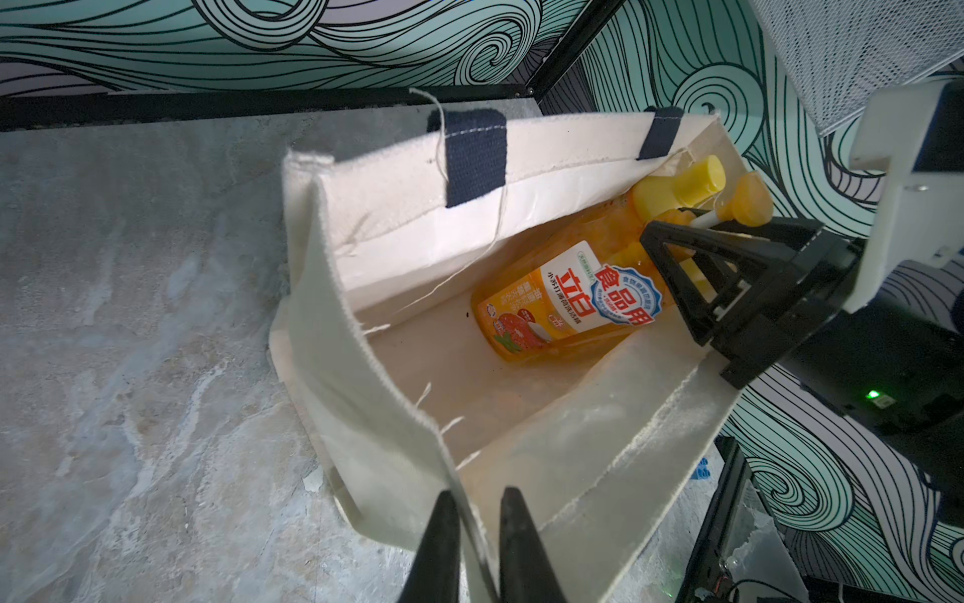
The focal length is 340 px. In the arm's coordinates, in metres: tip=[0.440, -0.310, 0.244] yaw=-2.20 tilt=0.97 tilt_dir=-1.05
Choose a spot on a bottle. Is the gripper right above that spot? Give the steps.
Bottle: pixel (584, 287)
Spot straight below the gripper: (334, 470)
Offset right in the picture ≈ 0.143 m
Offset up in the picture ≈ 0.125 m
Picture right, in the arm's axes = (cos(yaw), sin(yaw)) = (cos(-2.20), sin(-2.20)) = (-0.589, -0.808)
Picture up, in the arm's axes = (-sin(yaw), cos(yaw)) = (0.808, -0.589)
Move = offset right × picture right + offset up × picture up = 0.143 × (-0.589, -0.808) + 0.125 × (0.808, -0.589) = (0.017, -0.189) m
New position = tip + move = (0.440, -0.310) + (0.017, -0.189) = (0.457, -0.499) m
Length of the move = √(0.017² + (-0.189)²) = 0.190 m
Lined up (within 0.02 m)? 0.190 ≥ 0.02, so no
